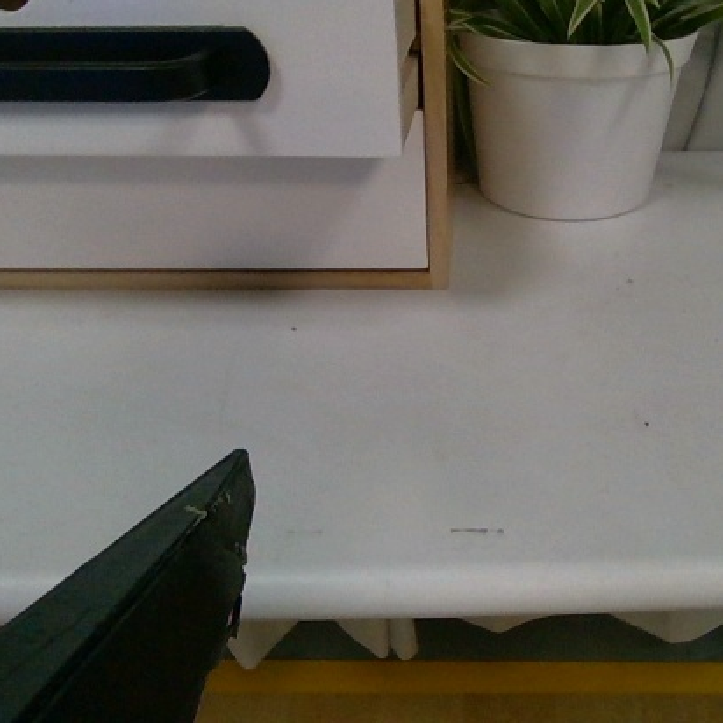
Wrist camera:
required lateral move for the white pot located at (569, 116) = right
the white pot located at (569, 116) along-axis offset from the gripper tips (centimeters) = 41.2
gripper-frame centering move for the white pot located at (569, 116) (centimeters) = right 6.1, down 5.7
